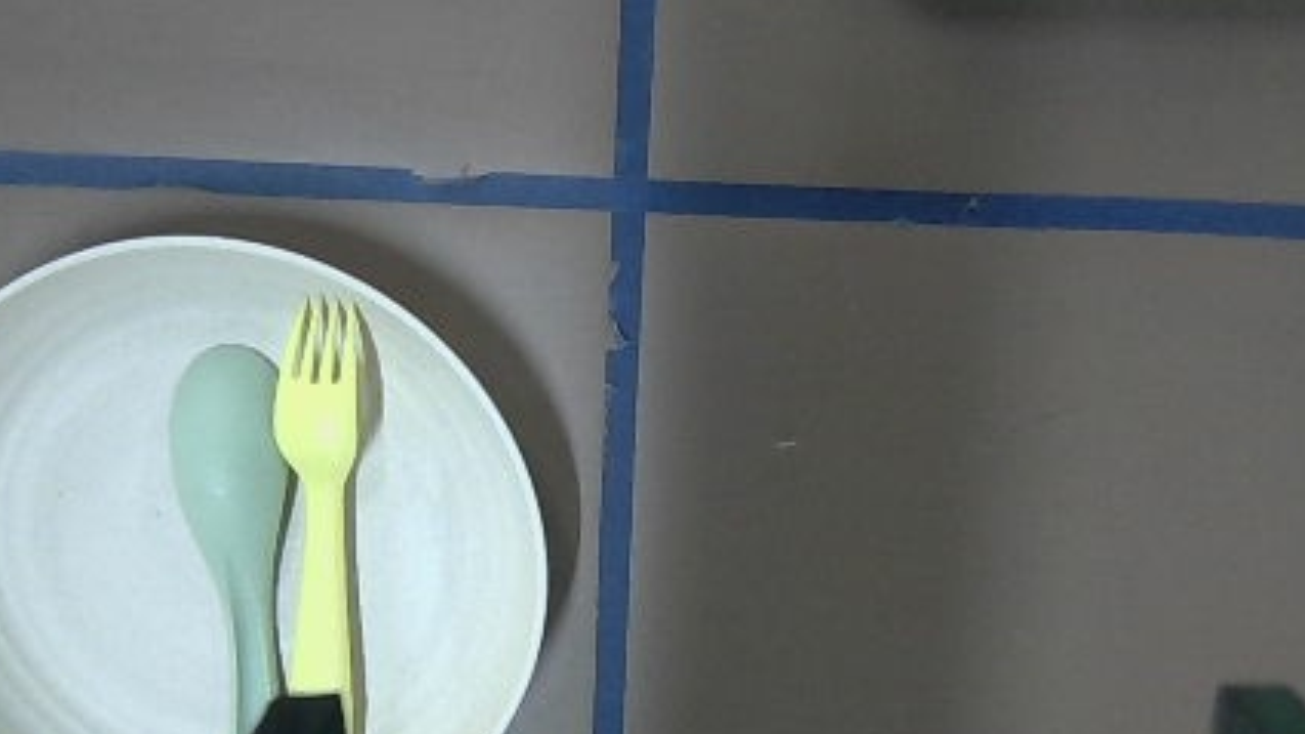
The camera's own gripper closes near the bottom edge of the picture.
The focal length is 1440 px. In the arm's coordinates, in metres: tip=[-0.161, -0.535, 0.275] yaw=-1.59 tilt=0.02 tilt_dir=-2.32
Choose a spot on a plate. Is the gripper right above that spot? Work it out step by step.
Plate: pixel (35, 566)
Spot straight below the gripper: (721, 311)
Gap right in the picture: about -0.213 m
Gap up in the picture: about -0.076 m
Picture right, in the arm's axes = (cos(yaw), sin(yaw)) = (cos(-1.59), sin(-1.59)) = (-0.019, -1.000)
Picture up, in the arm's axes = (-sin(yaw), cos(yaw)) = (1.000, -0.019)
Move = gap right * picture right + gap up * picture up = -0.213 * (-0.019, -1.000) + (-0.076) * (1.000, -0.019) = (-0.072, 0.214) m
Goal = tip + move = (-0.161, -0.535) + (-0.072, 0.214) = (-0.233, -0.321) m
Distance to move = sqrt((-0.072)^2 + 0.214^2) = 0.226 m
Lined up (within 0.02 m)? 0.226 >= 0.02, so no
